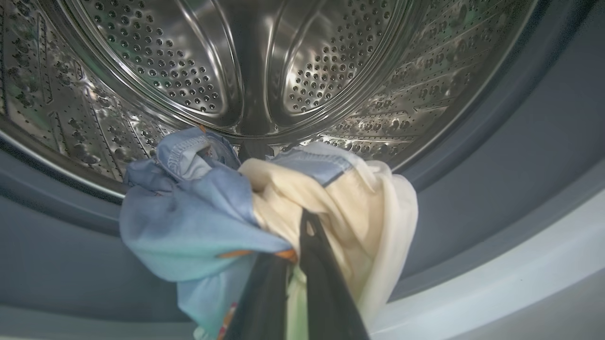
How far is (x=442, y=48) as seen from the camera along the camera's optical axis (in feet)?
0.96

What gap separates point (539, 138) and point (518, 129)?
0.01 m

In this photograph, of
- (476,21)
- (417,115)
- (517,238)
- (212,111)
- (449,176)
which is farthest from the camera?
(212,111)

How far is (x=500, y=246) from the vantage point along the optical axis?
0.365 feet

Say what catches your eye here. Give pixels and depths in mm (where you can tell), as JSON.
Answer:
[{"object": "steel drum", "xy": [246, 71], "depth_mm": 375}, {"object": "bunched garment", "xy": [189, 222]}]

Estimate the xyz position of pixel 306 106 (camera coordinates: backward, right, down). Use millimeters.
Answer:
(-433, 8, -111)

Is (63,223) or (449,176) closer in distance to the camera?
(63,223)

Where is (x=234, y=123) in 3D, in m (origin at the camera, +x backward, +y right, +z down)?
(-0.428, -0.126, -0.077)

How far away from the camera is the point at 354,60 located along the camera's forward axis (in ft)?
1.31

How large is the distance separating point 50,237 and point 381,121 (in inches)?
14.66

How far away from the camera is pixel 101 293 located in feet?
0.33

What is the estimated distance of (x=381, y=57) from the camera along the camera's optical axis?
39.3 cm

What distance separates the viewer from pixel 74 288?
0.09 m

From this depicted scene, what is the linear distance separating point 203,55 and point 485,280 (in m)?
0.42

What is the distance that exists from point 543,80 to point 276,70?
0.34 meters

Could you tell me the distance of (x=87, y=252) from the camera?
0.357 feet

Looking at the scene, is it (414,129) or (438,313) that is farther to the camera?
(414,129)

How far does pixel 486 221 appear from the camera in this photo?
12.1 cm
